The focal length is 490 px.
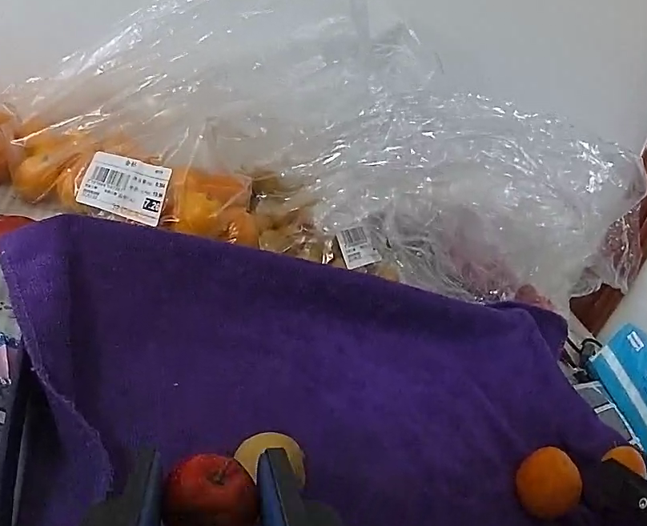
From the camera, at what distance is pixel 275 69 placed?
0.324m

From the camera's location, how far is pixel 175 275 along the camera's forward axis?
231mm

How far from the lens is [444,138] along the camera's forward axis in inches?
13.05

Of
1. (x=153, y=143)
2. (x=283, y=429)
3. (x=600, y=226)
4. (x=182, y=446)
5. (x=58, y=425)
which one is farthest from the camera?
(x=600, y=226)

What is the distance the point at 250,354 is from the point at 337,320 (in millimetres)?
66

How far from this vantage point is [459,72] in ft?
1.436

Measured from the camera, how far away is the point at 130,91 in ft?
0.921

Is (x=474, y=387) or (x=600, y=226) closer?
(x=474, y=387)

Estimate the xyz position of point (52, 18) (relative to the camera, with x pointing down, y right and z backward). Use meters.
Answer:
(-0.191, -0.184, -0.291)

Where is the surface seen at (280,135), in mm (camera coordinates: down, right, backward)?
(-90, -27, -337)

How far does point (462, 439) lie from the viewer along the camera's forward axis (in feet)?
0.819

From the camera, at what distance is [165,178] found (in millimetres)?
285

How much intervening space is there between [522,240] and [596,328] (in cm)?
41.5

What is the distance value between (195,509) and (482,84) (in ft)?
1.533

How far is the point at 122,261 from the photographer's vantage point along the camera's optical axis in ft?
0.707

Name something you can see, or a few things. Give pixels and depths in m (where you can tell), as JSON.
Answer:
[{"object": "purple towel", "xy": [297, 343], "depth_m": 0.258}, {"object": "orange", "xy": [547, 482], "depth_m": 0.219}, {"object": "yellow fruit", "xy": [255, 447]}, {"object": "red apple", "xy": [210, 505], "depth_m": 0.094}]

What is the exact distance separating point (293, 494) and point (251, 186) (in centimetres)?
26.8

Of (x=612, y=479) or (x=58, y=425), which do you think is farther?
(x=612, y=479)
